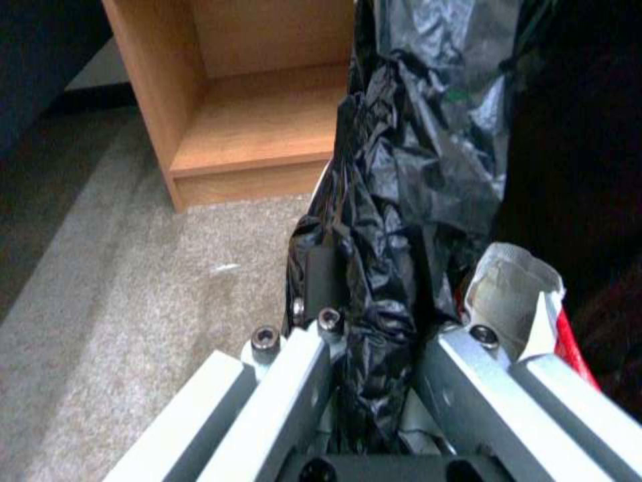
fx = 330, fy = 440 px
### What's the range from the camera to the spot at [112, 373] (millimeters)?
440 mm

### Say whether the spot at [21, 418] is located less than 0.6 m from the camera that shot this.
yes

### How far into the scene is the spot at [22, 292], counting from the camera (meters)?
0.54 m

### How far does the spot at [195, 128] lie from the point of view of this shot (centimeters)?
67 cm

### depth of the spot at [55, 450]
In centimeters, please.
39 cm

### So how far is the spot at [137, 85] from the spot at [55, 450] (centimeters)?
38 cm

